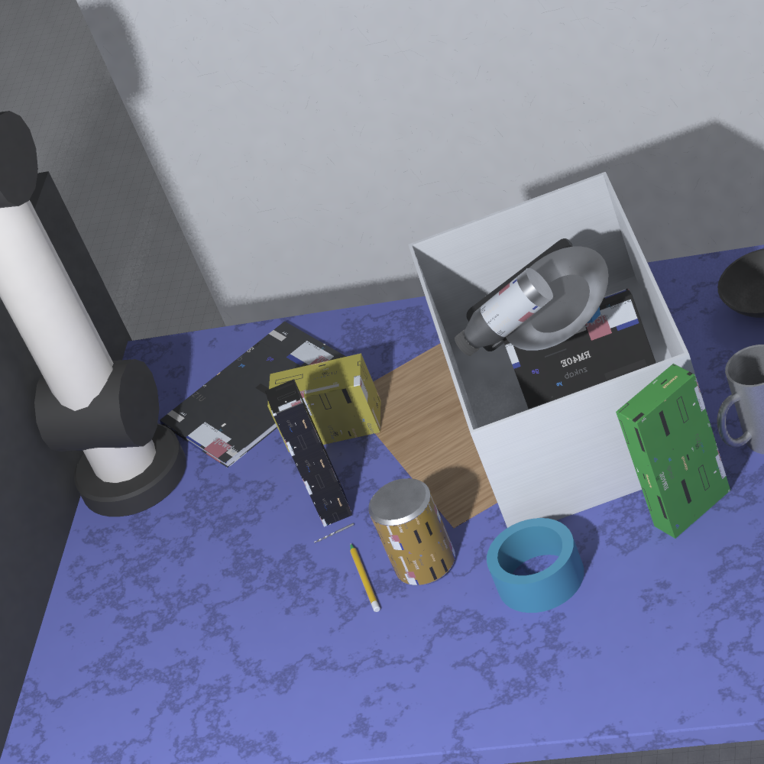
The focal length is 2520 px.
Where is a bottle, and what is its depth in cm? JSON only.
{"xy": [505, 312], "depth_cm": 298.6}
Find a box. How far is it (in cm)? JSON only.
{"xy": [308, 452], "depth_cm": 297.1}
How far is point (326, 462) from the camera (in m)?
2.986
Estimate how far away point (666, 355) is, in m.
3.079
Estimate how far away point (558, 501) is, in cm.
291.2
